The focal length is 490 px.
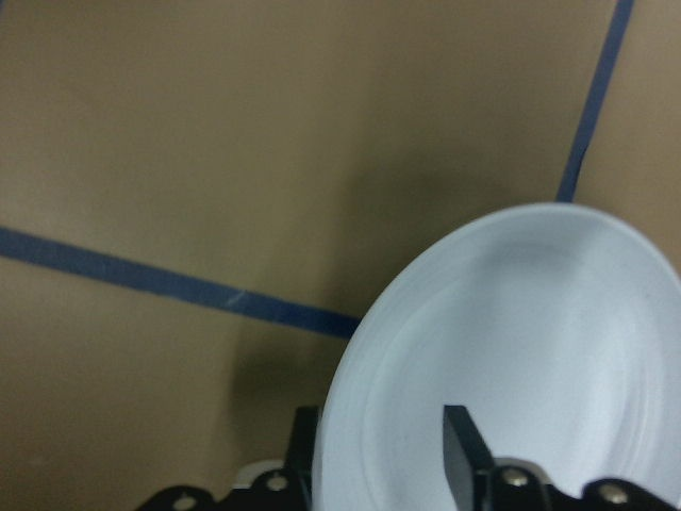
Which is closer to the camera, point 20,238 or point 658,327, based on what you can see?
point 20,238

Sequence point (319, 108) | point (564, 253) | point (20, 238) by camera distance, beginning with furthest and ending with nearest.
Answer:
point (564, 253) > point (319, 108) > point (20, 238)

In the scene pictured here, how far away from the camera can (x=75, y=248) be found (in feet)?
0.599

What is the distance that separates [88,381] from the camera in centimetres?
18.8

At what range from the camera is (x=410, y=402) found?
0.218 m

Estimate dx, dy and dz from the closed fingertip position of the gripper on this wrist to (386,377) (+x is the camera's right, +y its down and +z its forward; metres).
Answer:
(0.006, -0.006, 0.051)

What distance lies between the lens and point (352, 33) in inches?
8.14

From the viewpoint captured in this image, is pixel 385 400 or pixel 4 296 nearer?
pixel 4 296

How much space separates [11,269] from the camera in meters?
0.177

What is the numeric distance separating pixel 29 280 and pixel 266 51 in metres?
0.125

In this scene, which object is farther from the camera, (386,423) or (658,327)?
(658,327)

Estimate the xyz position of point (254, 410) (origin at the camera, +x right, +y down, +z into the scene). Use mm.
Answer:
(-37, 64, 207)

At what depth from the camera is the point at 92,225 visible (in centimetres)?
18.4

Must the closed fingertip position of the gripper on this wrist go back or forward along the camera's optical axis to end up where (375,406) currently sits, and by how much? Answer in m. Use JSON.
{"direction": "forward", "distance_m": 0.049}

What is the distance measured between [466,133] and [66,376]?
19.5 centimetres

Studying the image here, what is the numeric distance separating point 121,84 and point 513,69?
17.1 centimetres

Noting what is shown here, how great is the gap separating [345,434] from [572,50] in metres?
0.210

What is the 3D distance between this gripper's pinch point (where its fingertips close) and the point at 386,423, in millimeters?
56

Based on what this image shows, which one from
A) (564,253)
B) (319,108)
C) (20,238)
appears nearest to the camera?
(20,238)

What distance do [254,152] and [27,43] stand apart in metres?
0.087

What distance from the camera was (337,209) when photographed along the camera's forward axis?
0.212m

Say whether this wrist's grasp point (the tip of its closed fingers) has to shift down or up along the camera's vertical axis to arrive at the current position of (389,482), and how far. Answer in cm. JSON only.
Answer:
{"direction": "down", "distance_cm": 4.1}

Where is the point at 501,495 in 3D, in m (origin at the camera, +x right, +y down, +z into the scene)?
(0.034, 0.051, 0.106)

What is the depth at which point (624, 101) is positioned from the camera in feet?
0.833

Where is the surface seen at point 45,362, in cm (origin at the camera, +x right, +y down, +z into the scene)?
(-11.1, 3.9, 18.3)

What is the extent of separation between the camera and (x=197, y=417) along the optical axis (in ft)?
0.662

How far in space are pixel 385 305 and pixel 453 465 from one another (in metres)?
0.073
